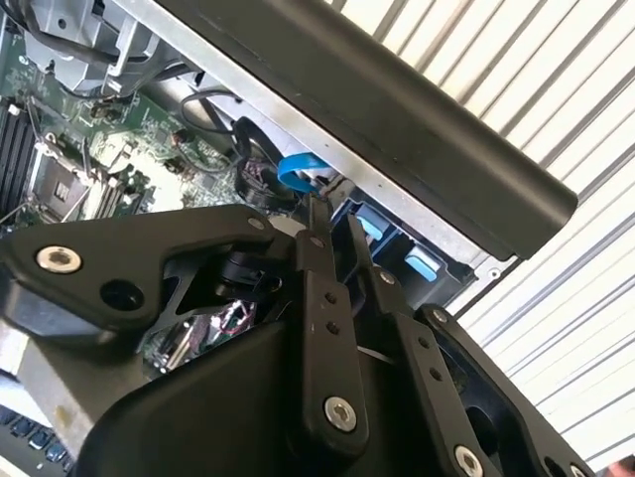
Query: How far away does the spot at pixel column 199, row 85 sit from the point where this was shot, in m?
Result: 0.245 metres.
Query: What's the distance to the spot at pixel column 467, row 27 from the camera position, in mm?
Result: 272 millimetres.
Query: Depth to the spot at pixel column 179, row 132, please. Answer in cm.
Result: 33.8 centimetres.
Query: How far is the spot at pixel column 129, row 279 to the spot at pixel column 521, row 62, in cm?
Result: 29.8 centimetres.
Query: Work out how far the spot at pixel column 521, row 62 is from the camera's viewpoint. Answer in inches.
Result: 10.7 inches.
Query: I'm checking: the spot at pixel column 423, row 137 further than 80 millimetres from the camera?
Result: Yes.
